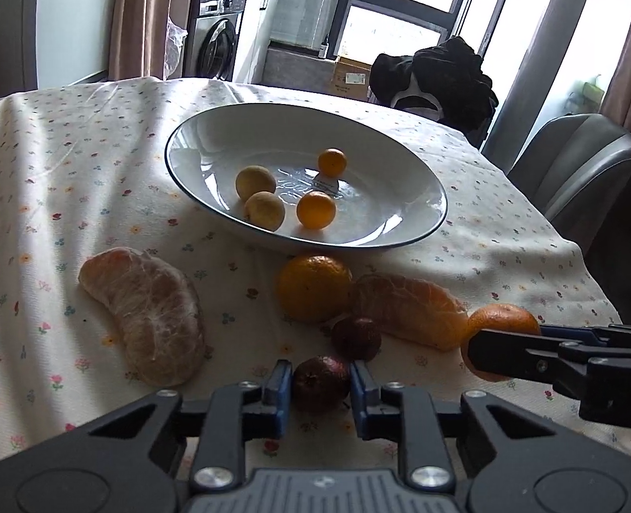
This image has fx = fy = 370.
straight-line distance the surface at [243, 162] to the surface at [287, 329]	160 mm
depth of the surface at [15, 377]	127 mm
sensor-to-surface at [190, 315] distance	161 mm
estimated depth of the surface at [84, 323]	160 mm
sensor-to-surface at [243, 162] distance	294 mm
nearest pick (the surface at [50, 147], the surface at [287, 329])	The surface at [287, 329]
